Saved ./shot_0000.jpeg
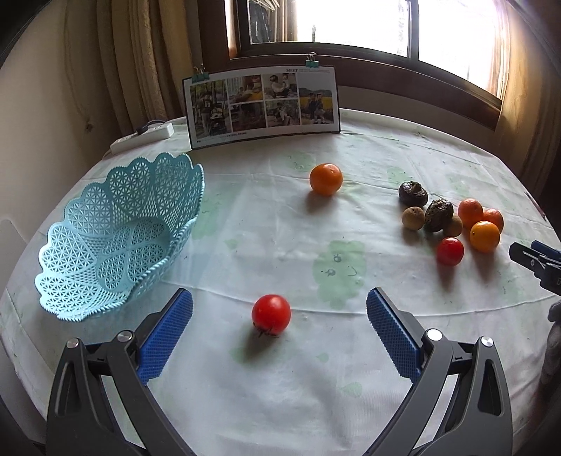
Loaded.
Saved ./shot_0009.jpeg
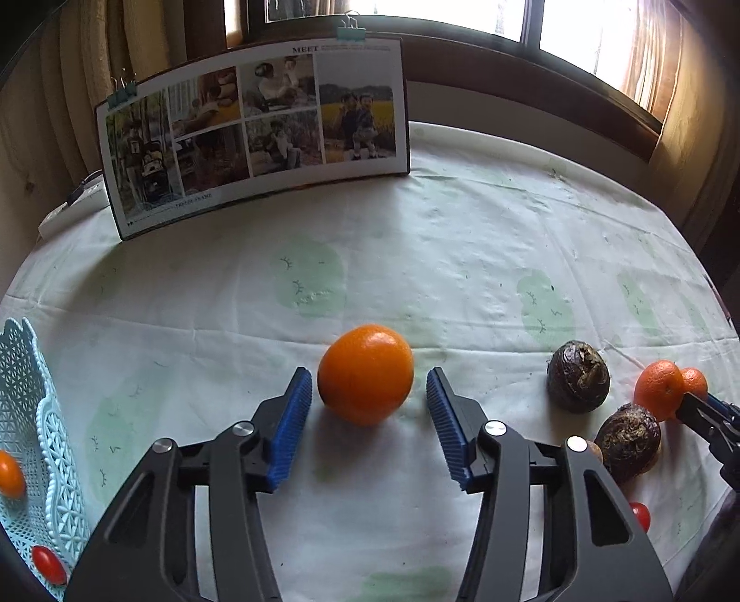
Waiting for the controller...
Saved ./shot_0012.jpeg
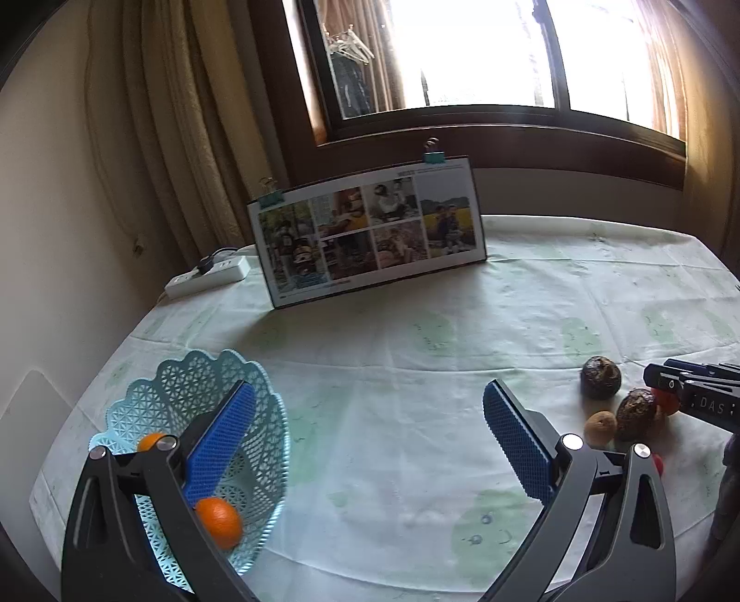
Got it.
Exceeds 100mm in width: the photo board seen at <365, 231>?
yes
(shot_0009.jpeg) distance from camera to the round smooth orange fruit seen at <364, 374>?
99mm
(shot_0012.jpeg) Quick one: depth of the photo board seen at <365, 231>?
344mm
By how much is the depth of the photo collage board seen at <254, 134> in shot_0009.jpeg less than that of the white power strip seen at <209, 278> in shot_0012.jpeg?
261mm
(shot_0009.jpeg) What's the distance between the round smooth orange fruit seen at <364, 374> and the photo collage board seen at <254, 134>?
215mm
